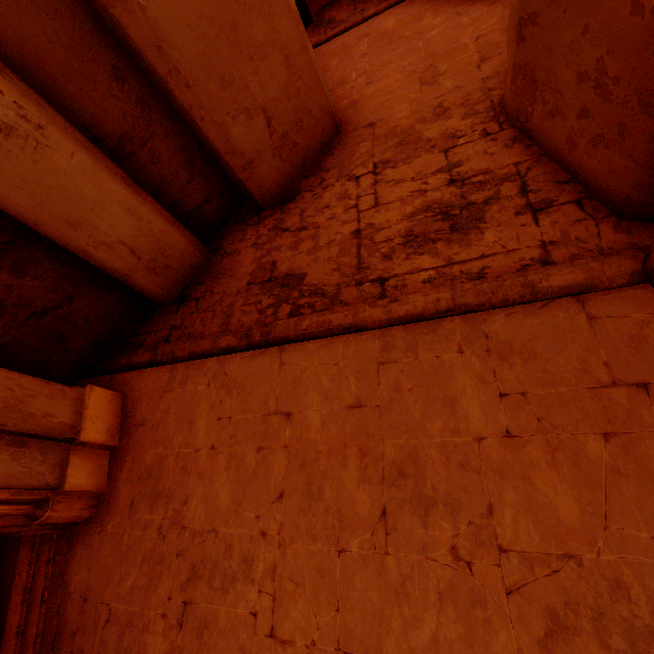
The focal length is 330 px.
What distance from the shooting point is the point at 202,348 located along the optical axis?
431cm

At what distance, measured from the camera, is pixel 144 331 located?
5.06m

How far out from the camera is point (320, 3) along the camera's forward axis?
7848 mm

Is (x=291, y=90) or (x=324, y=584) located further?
(x=291, y=90)

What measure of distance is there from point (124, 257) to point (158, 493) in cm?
301

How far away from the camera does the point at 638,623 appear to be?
189cm

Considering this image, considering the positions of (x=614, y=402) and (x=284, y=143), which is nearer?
(x=614, y=402)

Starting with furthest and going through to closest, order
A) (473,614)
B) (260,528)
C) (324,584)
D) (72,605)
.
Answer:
(72,605) → (260,528) → (324,584) → (473,614)

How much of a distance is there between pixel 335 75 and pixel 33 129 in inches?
200

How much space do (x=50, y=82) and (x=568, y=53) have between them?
4.93m

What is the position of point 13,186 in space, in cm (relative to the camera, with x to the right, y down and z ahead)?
(-324, -145, 338)

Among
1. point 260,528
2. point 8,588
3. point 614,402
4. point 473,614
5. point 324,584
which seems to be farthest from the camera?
point 8,588

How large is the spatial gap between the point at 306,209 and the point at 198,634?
4843 millimetres

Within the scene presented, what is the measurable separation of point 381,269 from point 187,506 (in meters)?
3.30

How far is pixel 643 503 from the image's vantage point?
2.10 metres

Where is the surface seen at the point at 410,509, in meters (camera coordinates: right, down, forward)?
(0.66, 1.45, 2.60)

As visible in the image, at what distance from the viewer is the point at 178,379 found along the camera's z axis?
4.30 meters

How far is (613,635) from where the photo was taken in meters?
1.91

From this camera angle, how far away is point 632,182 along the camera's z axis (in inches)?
103

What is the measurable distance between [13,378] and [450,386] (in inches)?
178

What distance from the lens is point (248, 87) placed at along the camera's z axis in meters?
4.07

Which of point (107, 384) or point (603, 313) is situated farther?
point (107, 384)

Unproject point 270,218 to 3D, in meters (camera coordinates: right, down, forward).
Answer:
(-0.87, -1.67, 5.03)
